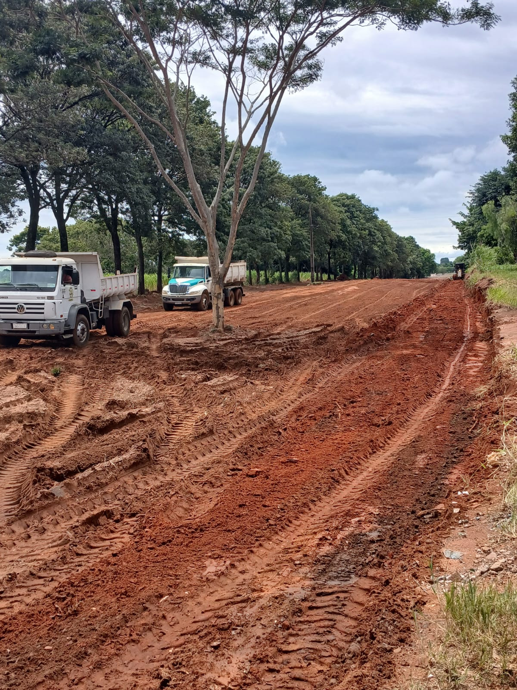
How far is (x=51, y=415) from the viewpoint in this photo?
9242 millimetres

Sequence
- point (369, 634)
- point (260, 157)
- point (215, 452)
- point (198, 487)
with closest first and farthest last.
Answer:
1. point (369, 634)
2. point (198, 487)
3. point (215, 452)
4. point (260, 157)

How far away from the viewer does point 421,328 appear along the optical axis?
722 inches

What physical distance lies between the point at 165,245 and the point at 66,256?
22567mm

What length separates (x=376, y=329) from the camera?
17953mm

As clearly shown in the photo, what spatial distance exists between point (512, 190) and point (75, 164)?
2816cm

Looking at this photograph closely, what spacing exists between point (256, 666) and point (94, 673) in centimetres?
95

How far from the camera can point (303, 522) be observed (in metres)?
5.27

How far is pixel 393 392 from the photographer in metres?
10.0

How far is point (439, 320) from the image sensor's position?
2038 centimetres

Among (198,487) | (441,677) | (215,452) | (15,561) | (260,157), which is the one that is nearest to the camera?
(441,677)

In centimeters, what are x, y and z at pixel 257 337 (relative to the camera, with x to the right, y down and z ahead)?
(-3, -21, 1727)

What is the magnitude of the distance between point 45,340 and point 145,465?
10.8m

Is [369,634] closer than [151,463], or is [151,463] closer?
[369,634]

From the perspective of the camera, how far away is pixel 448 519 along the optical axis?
4973mm

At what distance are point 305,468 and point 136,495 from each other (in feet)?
6.20

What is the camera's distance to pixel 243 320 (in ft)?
73.7

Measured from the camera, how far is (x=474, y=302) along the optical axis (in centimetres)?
2659

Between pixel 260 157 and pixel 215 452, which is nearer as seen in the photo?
pixel 215 452

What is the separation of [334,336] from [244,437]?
9722 mm

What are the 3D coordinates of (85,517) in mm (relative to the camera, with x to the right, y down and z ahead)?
(-1666, 1666, 5570)

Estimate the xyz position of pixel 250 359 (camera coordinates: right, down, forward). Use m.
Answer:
(-0.20, 0.34, 13.70)

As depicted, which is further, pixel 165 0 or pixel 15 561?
pixel 165 0
